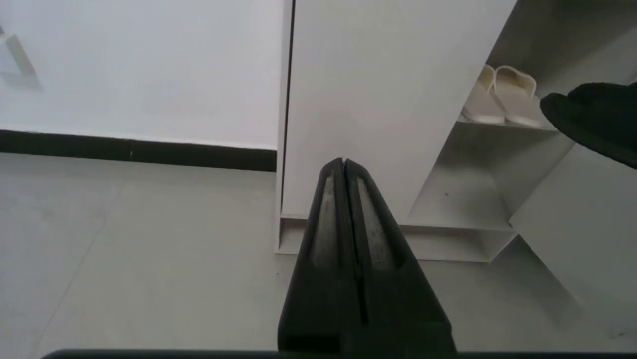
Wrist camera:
Can you see whether point column 84, row 263 or point column 249, row 136 is farther from the camera? Point column 249, row 136
Can you see whether point column 233, row 140 or the floor at column 129, row 260 is farther from the camera? Point column 233, row 140
Can you see whether point column 51, row 322 or point column 468, row 191 is farther from the camera? Point column 468, row 191
Taking depth into account, what's the distance between point column 563, row 336 and the floor at column 129, row 260? In m, please. 0.887 metres
What's the z-distance of point column 563, row 336 from the camera? In m, please. 0.650 metres
